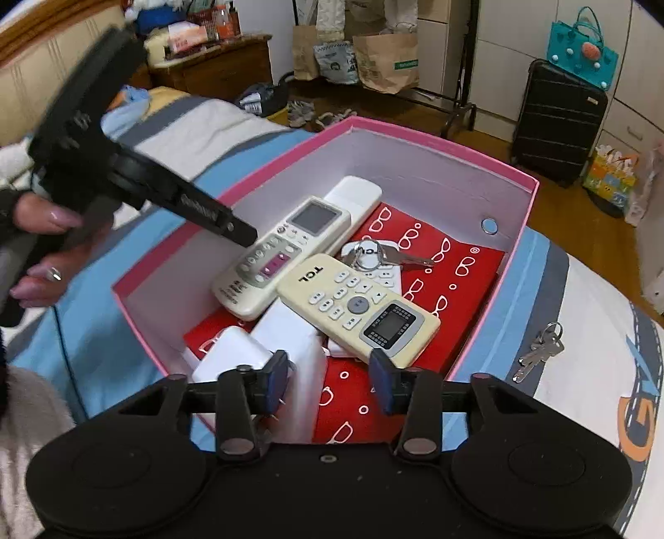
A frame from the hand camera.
1. Is the camera closer to the keys at pixel (540,350) than to the point at (340,429)? Yes or no?
no
2. Depth check: is the white remote at pixel (259,268) in front of the point at (341,47) from the camera's point of view? Yes or no?
yes
3. Depth reading at the point at (536,479), in inches?
approx. 1.6 in
4. What is the depth value of the point at (274,183), in inches?
approx. 10.4 in
5. What is the direct line distance between the keys at pixel (540,350) and the white remote at pixel (259,268), in inches?
approx. 10.5 in
6. In this picture, how far from the camera is the point at (516,374), in inches?
approx. 8.7 in
7. Can you see whether the point at (393,278) or the point at (390,105) is farther from the camera?
the point at (390,105)
